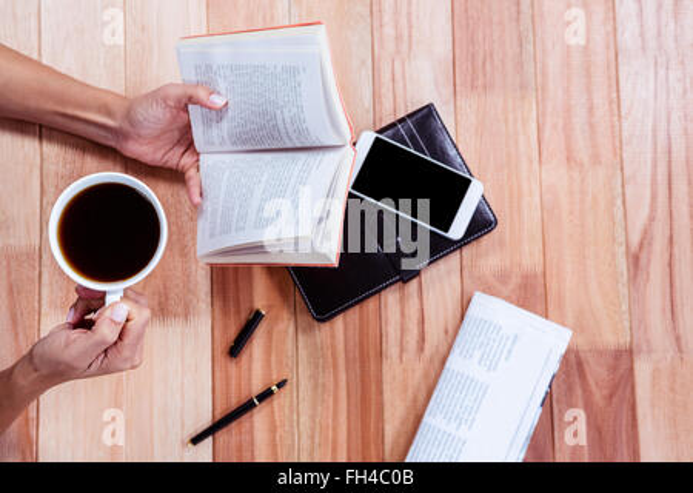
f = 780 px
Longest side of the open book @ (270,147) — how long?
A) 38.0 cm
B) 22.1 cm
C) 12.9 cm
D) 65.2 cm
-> B
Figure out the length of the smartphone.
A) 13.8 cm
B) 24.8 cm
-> A
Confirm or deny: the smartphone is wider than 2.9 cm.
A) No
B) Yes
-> B
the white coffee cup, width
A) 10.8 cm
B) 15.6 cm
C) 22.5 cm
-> A
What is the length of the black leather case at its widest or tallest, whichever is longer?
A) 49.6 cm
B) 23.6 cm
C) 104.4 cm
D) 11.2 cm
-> B
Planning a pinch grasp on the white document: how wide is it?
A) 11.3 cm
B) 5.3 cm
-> A
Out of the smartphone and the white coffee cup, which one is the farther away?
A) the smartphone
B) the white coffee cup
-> A
